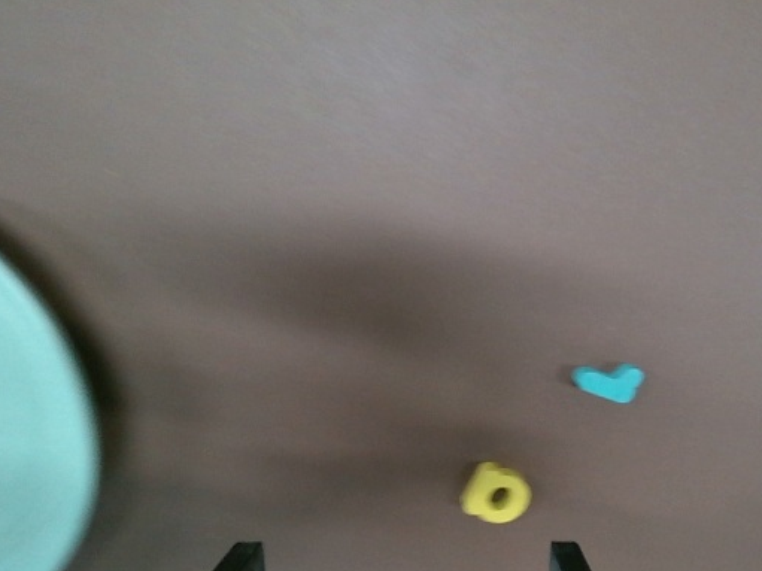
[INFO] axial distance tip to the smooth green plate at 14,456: 6.5 cm
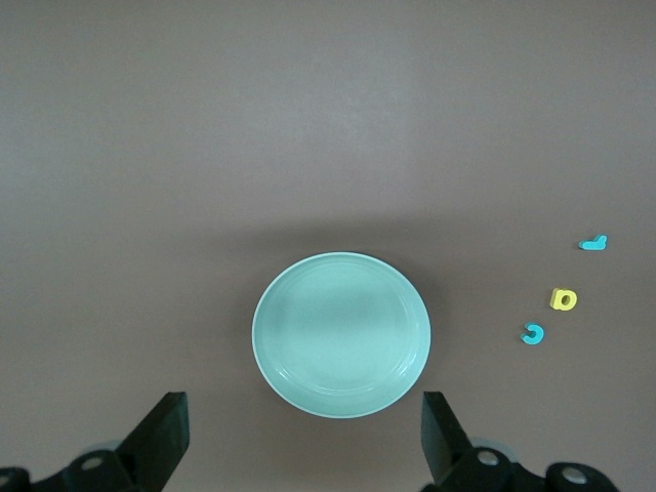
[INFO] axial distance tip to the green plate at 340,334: 29.2 cm
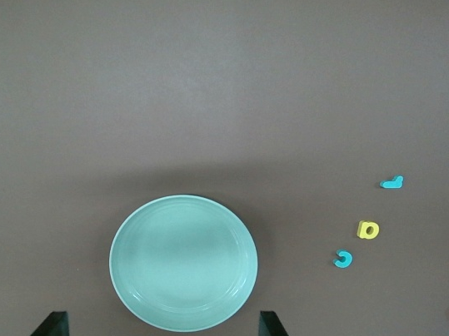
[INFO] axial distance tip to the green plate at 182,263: 28.3 cm
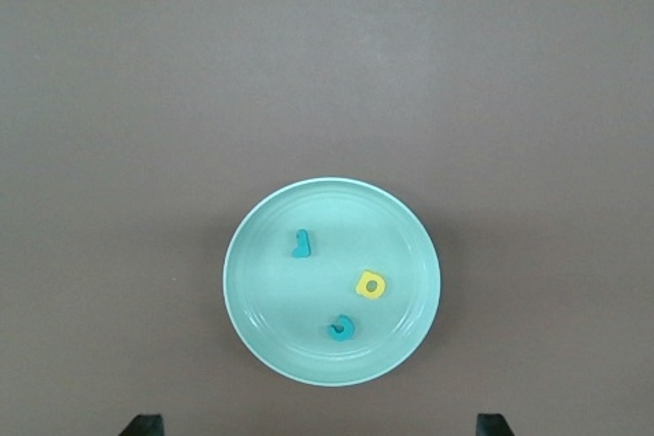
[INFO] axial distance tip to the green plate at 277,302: 34.1 cm
